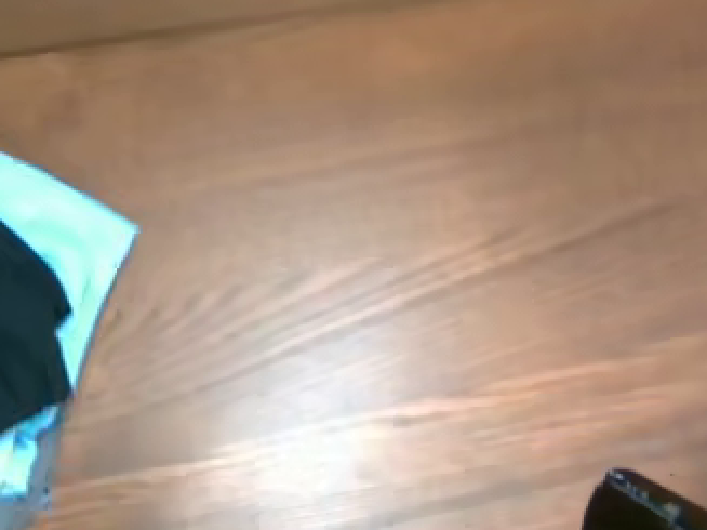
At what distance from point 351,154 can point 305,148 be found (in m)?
0.040

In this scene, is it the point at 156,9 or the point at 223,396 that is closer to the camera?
the point at 223,396

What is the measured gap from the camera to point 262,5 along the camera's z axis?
63.0 cm

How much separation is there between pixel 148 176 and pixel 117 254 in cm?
10.4

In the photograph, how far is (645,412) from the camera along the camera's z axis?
592mm

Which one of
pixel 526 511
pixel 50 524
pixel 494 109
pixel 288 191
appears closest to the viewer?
pixel 50 524

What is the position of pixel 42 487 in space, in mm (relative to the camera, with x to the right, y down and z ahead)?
(-206, 148, 446)

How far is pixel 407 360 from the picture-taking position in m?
0.569

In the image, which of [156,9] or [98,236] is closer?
[98,236]

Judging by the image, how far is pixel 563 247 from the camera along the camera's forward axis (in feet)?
2.069

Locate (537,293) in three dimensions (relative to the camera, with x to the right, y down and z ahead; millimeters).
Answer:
(150, 23, 611)

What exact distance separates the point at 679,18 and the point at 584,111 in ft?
0.546

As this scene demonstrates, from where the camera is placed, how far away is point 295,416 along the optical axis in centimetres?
53.6

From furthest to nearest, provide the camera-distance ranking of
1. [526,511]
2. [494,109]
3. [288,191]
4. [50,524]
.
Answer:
1. [494,109]
2. [288,191]
3. [526,511]
4. [50,524]

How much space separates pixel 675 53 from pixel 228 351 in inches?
20.93

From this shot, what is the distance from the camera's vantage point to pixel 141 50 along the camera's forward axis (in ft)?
2.037

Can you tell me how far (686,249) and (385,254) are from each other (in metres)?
0.267

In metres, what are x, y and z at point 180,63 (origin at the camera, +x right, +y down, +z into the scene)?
(-0.159, -0.184, 0.623)

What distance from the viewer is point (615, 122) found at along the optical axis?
2.255ft

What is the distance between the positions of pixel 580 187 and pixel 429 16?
0.716 ft

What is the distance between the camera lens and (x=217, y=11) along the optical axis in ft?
2.036

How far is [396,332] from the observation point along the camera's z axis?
1.886ft

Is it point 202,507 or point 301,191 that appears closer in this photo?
point 202,507
